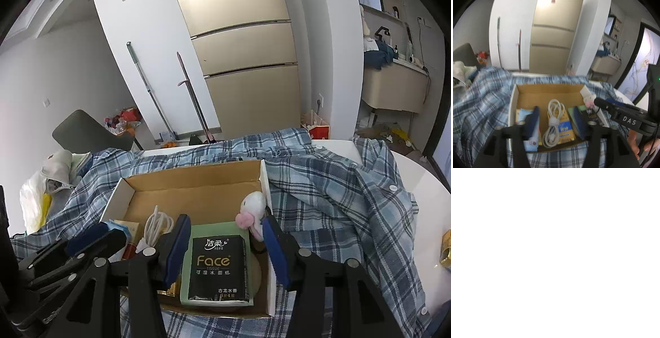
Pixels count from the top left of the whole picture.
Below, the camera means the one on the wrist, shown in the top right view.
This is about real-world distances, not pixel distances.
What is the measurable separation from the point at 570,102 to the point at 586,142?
0.459ft

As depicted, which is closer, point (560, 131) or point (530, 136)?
point (530, 136)

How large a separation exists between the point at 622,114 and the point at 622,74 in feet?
6.741

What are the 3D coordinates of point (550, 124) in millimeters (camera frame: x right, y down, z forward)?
(-12, 82, 160)

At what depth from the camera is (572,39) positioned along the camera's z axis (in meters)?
0.853

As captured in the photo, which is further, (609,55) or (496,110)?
(609,55)

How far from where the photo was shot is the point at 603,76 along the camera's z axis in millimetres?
2051

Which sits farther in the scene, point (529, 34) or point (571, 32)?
point (529, 34)

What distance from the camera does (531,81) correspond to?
29.1 cm

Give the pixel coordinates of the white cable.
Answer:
[553, 122]

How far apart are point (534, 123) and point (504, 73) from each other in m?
0.290

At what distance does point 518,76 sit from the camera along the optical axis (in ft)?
0.980

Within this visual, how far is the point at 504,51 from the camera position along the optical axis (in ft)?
3.880

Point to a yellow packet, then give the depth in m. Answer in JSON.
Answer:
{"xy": [565, 127], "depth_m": 0.171}

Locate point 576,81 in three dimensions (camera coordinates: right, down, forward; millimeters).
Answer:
(93, -25, 362)

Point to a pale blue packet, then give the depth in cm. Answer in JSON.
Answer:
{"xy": [530, 143], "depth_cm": 10.4}

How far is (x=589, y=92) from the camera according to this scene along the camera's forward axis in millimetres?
256

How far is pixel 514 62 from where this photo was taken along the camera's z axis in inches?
55.06

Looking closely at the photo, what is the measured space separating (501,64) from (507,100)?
5.266 feet

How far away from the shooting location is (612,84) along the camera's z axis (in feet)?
5.742

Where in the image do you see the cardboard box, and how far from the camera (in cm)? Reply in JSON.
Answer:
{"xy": [513, 102], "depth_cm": 17.9}
